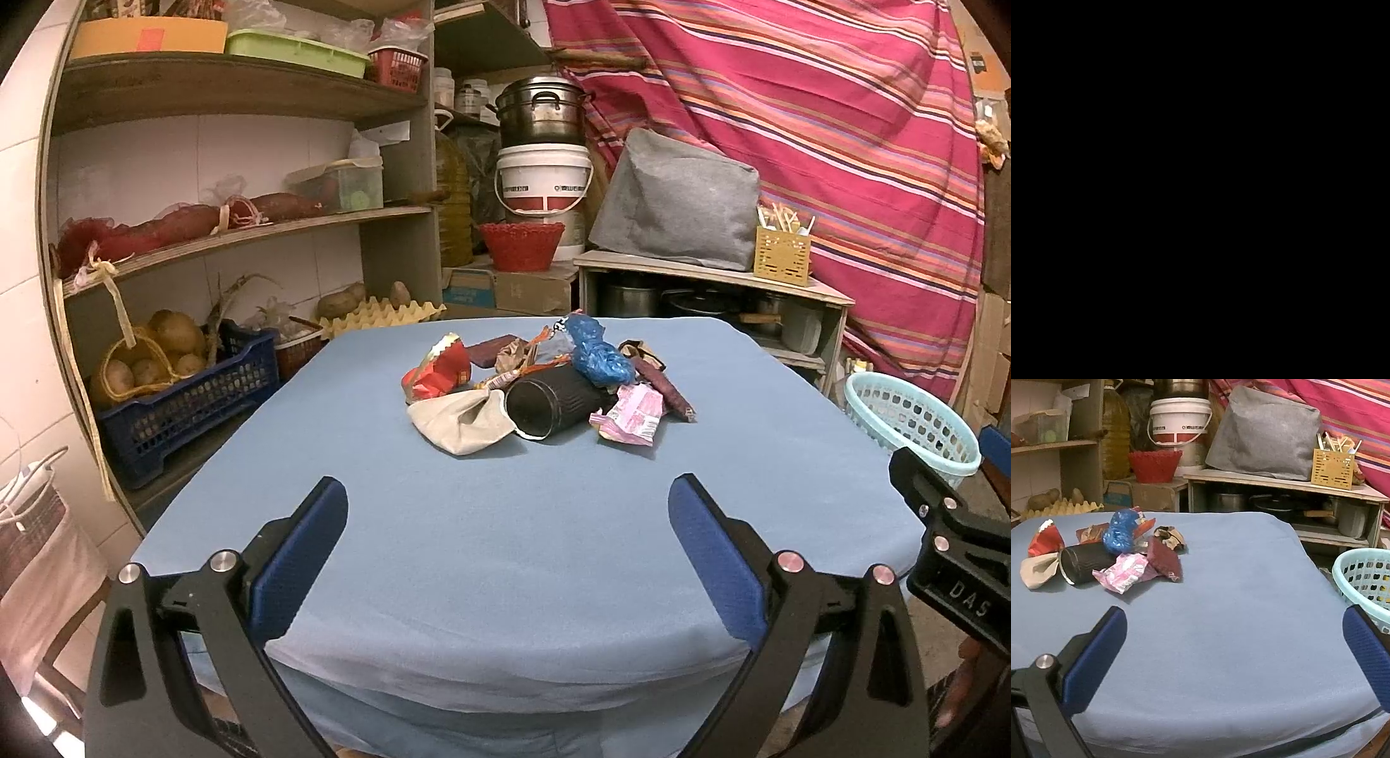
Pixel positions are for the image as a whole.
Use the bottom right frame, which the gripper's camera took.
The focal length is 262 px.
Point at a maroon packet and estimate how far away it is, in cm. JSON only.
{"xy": [1164, 557], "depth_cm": 38.2}
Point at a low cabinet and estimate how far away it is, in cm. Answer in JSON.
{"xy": [1288, 502], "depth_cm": 104.9}
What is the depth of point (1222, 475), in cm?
99.3
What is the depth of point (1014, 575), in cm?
32.7
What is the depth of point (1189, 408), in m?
1.08
